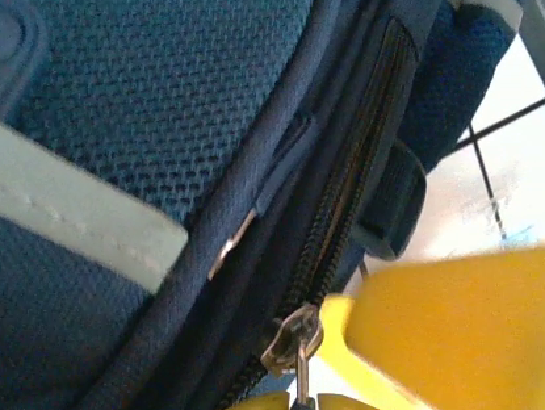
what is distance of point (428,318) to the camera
3.1 inches, roughly.
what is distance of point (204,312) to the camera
3.6 inches, roughly.
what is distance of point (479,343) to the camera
2.8 inches, roughly.
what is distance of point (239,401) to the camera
3.5 inches, roughly.
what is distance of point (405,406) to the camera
5.3 inches, roughly.
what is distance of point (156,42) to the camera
3.4 inches, roughly.
